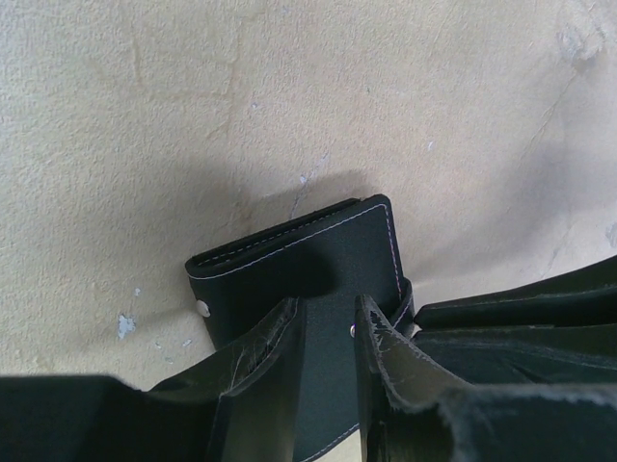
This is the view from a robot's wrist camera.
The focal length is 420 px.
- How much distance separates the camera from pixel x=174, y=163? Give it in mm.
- I'd estimate 133 mm.
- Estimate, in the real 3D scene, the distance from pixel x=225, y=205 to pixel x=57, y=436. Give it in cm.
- Around 11.6 cm, point to point.
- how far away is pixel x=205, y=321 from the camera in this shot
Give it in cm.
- 14.5 cm or so.
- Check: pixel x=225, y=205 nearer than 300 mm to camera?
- yes
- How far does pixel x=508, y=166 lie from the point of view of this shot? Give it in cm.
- 21.1 cm.
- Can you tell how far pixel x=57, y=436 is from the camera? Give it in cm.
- Around 3.2 cm.
